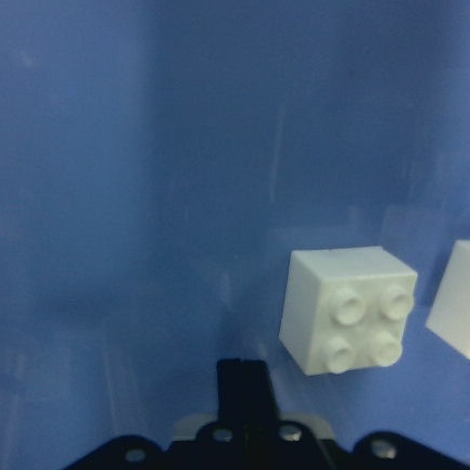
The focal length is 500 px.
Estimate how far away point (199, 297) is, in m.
0.153
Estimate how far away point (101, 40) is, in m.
0.121
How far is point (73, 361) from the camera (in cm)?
14.9
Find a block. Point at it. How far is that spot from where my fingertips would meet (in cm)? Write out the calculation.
Where the fingertips would meet: pixel (240, 392), depth: about 16.0 cm
Block: pixel (348, 296), depth: about 13.9 cm
Forward = object depth - fingertip depth = 13.9 - 16.0 = -2.1 cm
Right of the fingertips: about 2.8 cm
Down from the fingertips: about -3.4 cm
Straight-line distance = sqrt(forward^2 + right^2 + down^2) = sqrt((-2.1)^2 + 2.8^2 + (-3.4)^2) = 4.9 cm
